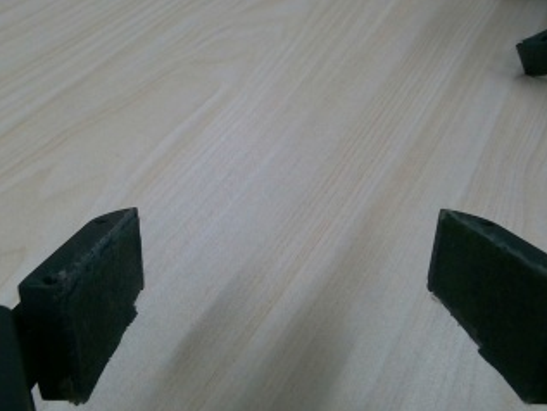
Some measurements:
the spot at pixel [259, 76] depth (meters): 0.196
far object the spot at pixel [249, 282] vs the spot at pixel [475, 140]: spot at pixel [475, 140]
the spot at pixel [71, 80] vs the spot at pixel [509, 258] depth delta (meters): 0.109
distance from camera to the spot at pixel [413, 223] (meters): 0.159
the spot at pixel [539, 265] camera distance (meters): 0.069
